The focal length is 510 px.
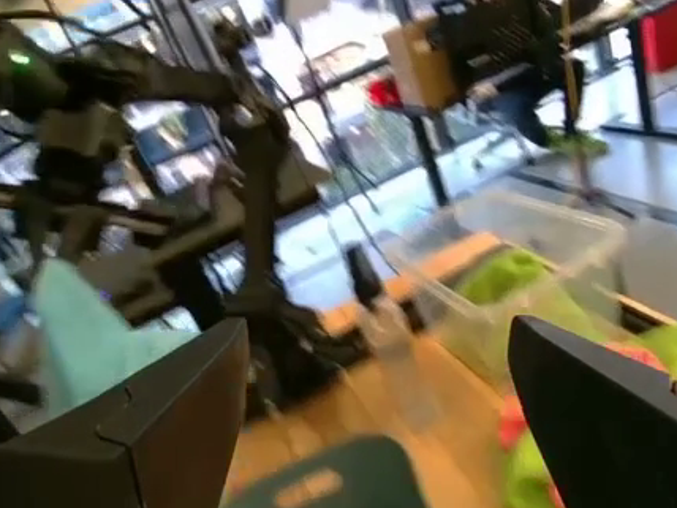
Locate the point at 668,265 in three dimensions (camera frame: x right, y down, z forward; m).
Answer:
(1.315, 0.044, 2.032)

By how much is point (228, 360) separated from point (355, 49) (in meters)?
3.733

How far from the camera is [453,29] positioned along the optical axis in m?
2.237

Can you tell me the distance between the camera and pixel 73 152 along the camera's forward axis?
0.431m

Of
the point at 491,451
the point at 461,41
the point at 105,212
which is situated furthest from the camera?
the point at 461,41

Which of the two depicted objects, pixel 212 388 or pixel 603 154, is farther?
pixel 603 154

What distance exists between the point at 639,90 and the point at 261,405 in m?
3.246

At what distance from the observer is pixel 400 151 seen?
381.6 cm

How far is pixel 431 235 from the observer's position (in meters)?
0.714

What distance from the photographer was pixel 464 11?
221.4 centimetres

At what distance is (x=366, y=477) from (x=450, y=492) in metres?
0.105

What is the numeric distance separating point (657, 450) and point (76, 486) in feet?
0.220

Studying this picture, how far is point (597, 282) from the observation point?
0.519 metres

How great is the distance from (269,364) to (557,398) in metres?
0.645

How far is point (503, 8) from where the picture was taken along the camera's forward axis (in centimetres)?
226.0

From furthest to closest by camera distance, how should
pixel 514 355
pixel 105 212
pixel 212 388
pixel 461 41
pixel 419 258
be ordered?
pixel 461 41, pixel 419 258, pixel 105 212, pixel 514 355, pixel 212 388

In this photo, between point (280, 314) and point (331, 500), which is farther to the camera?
point (280, 314)

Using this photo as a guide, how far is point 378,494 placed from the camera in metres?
0.453

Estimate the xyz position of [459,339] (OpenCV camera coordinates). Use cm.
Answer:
(14.3, 10.1, 60.6)

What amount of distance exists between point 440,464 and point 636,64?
3245mm

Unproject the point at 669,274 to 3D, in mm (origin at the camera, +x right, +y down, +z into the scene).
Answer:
(1288, 80, 1982)

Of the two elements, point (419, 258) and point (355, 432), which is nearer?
point (355, 432)

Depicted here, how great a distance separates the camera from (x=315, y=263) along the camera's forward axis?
3.256m
